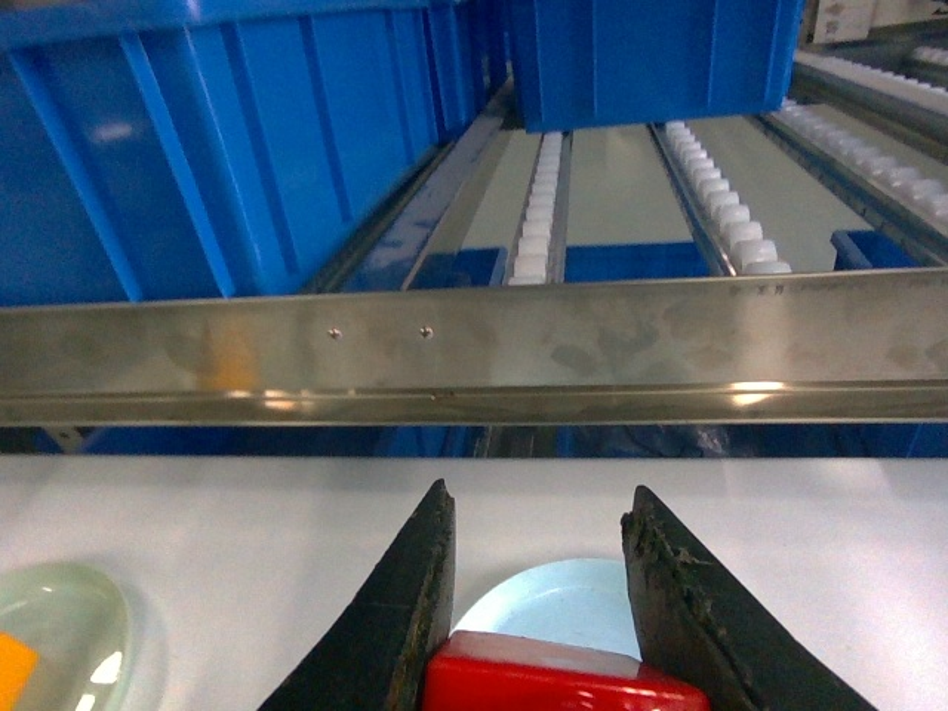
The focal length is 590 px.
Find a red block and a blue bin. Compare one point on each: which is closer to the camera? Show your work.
Red block: pixel (482, 673), depth ~ 7.0 cm
Blue bin: pixel (597, 62), depth ~ 69.2 cm
Depths: 7.0 < 69.2
Answer: red block
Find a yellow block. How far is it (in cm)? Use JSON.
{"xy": [18, 659], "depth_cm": 36.7}
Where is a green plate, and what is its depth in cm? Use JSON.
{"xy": [61, 608], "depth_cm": 40.4}
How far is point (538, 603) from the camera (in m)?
0.37
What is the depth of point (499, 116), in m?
0.76
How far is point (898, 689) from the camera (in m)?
0.31
